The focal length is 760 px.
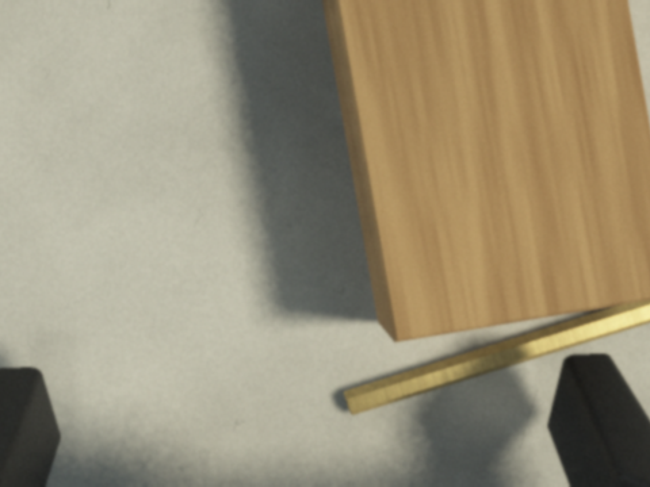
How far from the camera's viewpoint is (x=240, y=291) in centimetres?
13.8

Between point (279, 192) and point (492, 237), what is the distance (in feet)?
0.146

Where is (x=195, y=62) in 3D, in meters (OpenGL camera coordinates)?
(-0.024, 0.033, -0.138)

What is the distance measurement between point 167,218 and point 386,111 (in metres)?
0.050

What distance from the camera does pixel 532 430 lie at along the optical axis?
0.139 meters

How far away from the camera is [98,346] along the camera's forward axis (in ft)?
0.453

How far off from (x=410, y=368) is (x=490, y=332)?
0.052ft

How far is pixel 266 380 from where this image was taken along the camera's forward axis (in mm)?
138

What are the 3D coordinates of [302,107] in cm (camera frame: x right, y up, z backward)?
(-0.4, 2.5, -13.9)

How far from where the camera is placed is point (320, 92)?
5.46 inches

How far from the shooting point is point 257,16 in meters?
0.139

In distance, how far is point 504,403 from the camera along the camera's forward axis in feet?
0.456

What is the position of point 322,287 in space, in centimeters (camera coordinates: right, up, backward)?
(0.0, -0.8, -13.9)

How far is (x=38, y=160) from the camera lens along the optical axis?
0.453ft

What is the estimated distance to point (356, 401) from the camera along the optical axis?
0.135 metres
